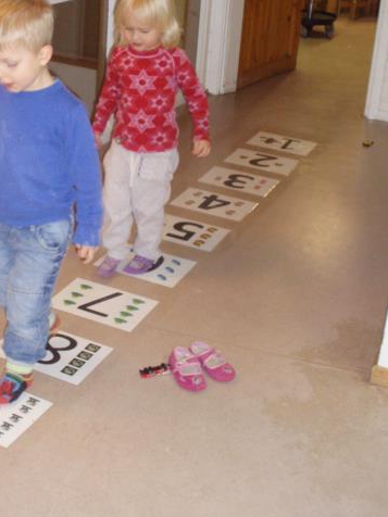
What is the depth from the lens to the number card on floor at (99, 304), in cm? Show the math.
Edge pixels: (59, 290), (146, 317)
Real size across the line of sight ≈ 31.7 cm
Size in pixels = √((146 - 59)² + (317 - 290)²) = 91 px
Focal length ≈ 820 px
Distance = focal length × real size / size in pixels = 820 × 31.7 / 91 = 285.6 cm
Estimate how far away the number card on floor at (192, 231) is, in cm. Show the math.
Edge pixels: (164, 219), (226, 236)
Real size across the line of sight ≈ 27.1 cm
Size in pixels = √((226 - 164)² + (236 - 219)²) = 64 px
Distance = focal length × real size / size in pixels = 820 × 27.1 / 64 = 347.2 cm
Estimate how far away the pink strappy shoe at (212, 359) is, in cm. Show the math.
Edge pixels: (192, 343), (230, 381)
Real size across the line of sight ≈ 16.3 cm
Size in pixels = √((230 - 192)² + (381 - 343)²) = 54 px
Distance = focal length × real size / size in pixels = 820 × 16.3 / 54 = 247.5 cm
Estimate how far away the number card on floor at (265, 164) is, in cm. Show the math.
Edge pixels: (230, 154), (294, 169)
Real size across the line of sight ≈ 34.8 cm
Size in pixels = √((294 - 230)² + (169 - 154)²) = 66 px
Distance = focal length × real size / size in pixels = 820 × 34.8 / 66 = 432.4 cm
